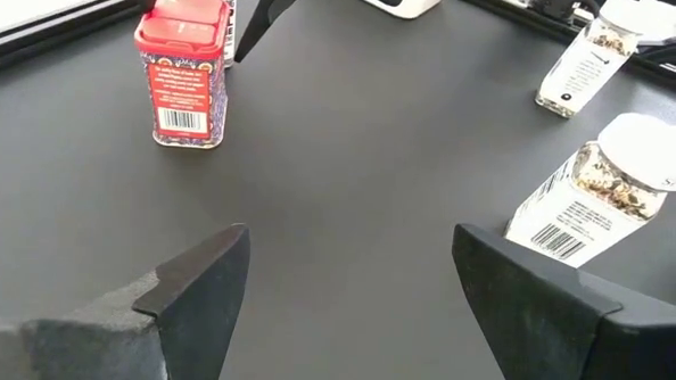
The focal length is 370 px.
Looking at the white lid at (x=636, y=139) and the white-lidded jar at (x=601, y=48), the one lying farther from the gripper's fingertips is the white-lidded jar.
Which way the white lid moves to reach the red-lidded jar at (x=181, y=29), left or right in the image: left.
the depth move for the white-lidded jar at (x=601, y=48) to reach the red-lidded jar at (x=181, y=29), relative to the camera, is closer
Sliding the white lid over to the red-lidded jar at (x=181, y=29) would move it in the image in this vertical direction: up.
